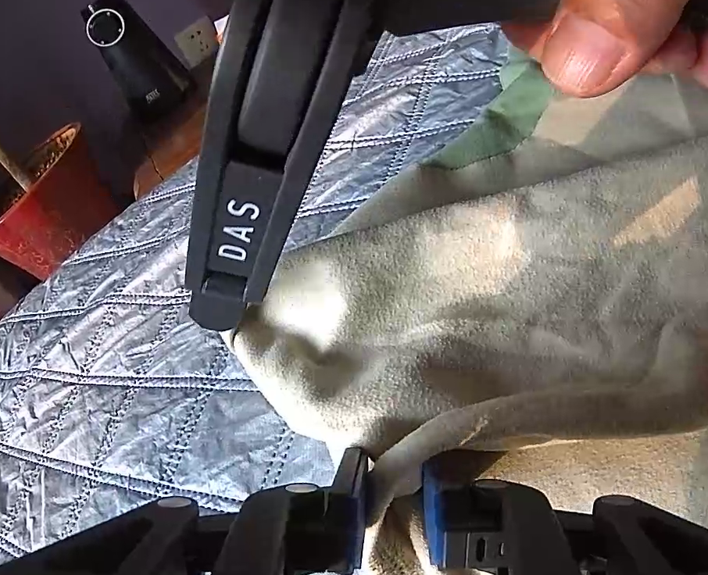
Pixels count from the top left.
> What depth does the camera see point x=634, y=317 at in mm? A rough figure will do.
164 mm
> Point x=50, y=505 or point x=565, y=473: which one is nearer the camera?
Point x=565, y=473
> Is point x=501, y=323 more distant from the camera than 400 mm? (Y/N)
N
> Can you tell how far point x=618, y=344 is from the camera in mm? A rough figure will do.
161 mm
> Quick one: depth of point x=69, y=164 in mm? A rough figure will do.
774 mm
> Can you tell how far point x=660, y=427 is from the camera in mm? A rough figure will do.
138 mm
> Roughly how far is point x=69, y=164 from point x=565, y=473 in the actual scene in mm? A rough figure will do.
825 mm
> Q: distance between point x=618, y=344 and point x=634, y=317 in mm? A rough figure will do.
11 mm
